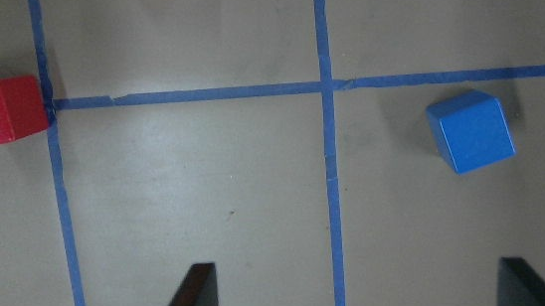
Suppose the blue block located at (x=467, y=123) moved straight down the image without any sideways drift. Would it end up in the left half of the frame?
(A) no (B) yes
A
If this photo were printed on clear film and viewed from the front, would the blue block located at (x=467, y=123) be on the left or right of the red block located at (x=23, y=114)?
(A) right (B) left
A
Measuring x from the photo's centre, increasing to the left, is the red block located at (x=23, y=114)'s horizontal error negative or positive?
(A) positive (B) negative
A
